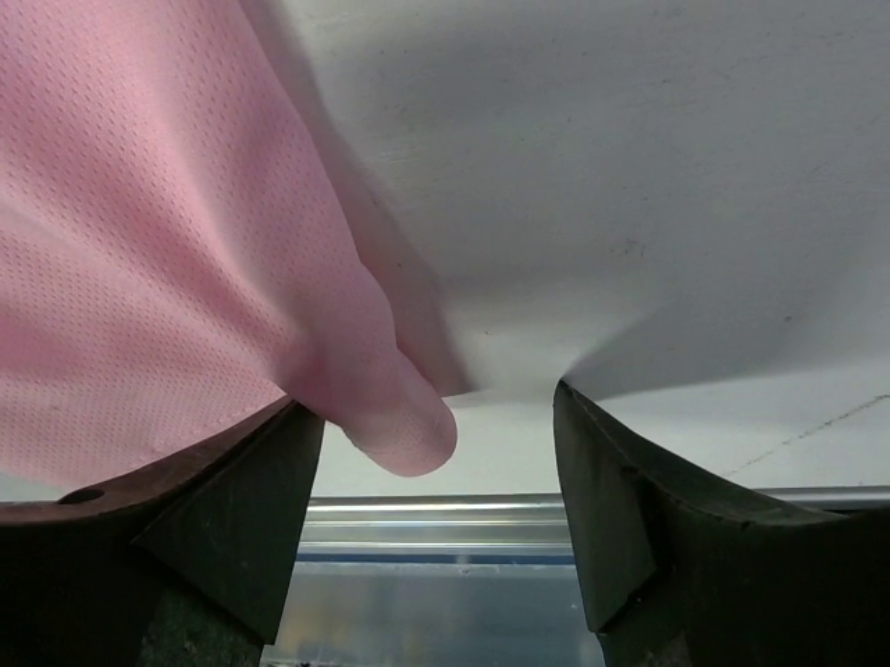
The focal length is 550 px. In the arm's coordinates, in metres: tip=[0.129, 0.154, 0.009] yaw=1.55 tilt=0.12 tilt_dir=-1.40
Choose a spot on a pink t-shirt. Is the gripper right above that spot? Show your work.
Pink t-shirt: pixel (187, 284)
Where the gripper would land: (436, 398)
Gap right in the image ≈ -0.048 m
Gap up in the image ≈ 0.049 m
Image right, in the arm's axes = (cos(yaw), sin(yaw)) = (cos(1.55), sin(1.55)) = (0.021, 1.000)
Image up, in the arm's axes = (-sin(yaw), cos(yaw)) = (-1.000, 0.021)
Move = gap right * image right + gap up * image up = -0.048 * (0.021, 1.000) + 0.049 * (-1.000, 0.021) = (-0.050, -0.047) m
New position = tip + move = (0.129, 0.154) + (-0.050, -0.047) = (0.079, 0.107) m
Length of the move = sqrt((-0.050)^2 + (-0.047)^2) = 0.069 m
Lined up (within 0.02 m)? 0.069 >= 0.02, so no
